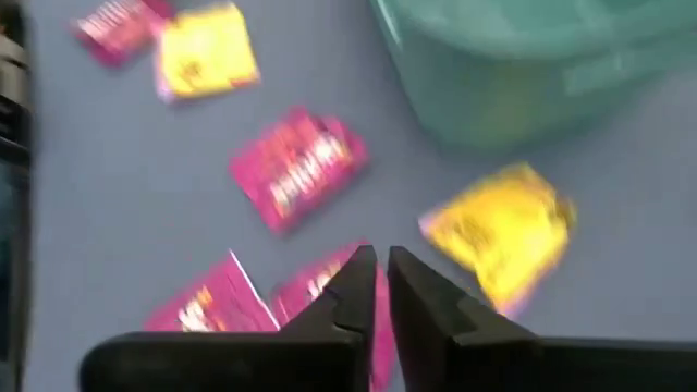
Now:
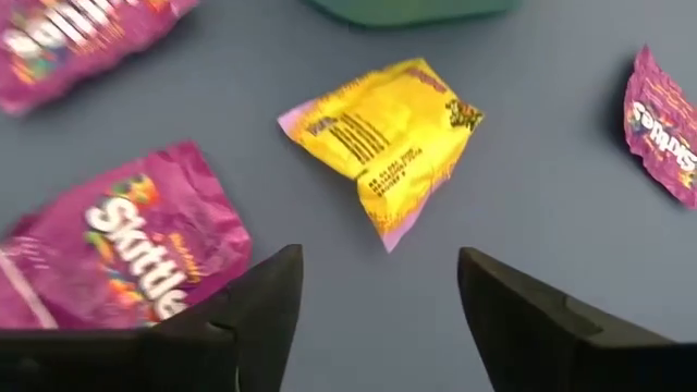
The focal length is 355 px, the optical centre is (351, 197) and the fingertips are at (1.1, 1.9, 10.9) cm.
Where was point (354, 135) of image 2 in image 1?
[472, 232]
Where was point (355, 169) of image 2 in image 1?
[474, 258]
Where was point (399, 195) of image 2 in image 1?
[508, 280]
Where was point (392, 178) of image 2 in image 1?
[502, 266]
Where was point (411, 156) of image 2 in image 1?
[516, 248]
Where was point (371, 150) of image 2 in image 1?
[485, 244]
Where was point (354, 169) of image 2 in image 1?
[473, 258]
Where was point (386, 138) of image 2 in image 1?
[496, 234]
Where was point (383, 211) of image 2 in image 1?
[497, 293]
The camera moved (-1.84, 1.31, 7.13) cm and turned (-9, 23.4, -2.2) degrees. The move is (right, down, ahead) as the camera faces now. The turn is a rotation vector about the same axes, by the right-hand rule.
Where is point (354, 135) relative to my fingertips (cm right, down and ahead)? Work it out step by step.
Same point in image 1: (472, 232)
Lens distortion: small
With the camera's turn undone = (472, 232) rotated by (9, -23.4, 2.2) degrees = (322, 177)
Parallax in y = 177 − 135 = 42 px
Pixels from centre = 177 − 197 = -20 px
Depth = (focal length × move down − pixels from centre × move ahead) / parallax = (355 × 1.31 − (-20) × 7.13) / 42 = (465.05 − (-142.6)) / 42 = 607.65 / 42 = 14.5 cm
Right of the camera = (x − centre x) × depth / focal length = (354 − 351) × 14.5 / 355 = 0.1 cm
Down from the camera = (y − centre y) × depth / focal length = (135 − 197) × 14.5 / 355 = -2.5 cm
From the fingertips = (right, down, depth) − fingertips = (0.1, -2.5, 14.5) − (1.1, 1.9, 10.9) = (-1.0, -4.4, 3.6) cm
Between the fingers? no
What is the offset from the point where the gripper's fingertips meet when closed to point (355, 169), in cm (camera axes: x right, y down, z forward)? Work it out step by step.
Same point in image 1: (474, 258)
Lens distortion: small
With the camera's turn undone = (474, 258) rotated by (9, -23.4, 2.2) degrees = (322, 201)
Parallax in x = 322 − 355 = -33 px
Pixels from centre = 322 − 351 = -29 px
Depth = (focal length × move right − pixels from centre × move ahead) / parallax = (355 × (-1.84) − (-29) × 7.13) / (-33) = (-653.2 − (-206.77)) / (-33) = -446.43 / (-33) = 13.5 cm
Right of the camera = (x − centre x) × depth / focal length = (355 − 351) × 13.5 / 355 = 0.2 cm
Down from the camera = (y − centre y) × depth / focal length = (169 − 197) × 13.5 / 355 = -1.1 cm
From the fingertips = (right, down, depth) − fingertips = (0.2, -1.1, 13.5) − (1.1, 1.9, 10.9) = (-0.9, -3.0, 2.6) cm
Between the fingers? no
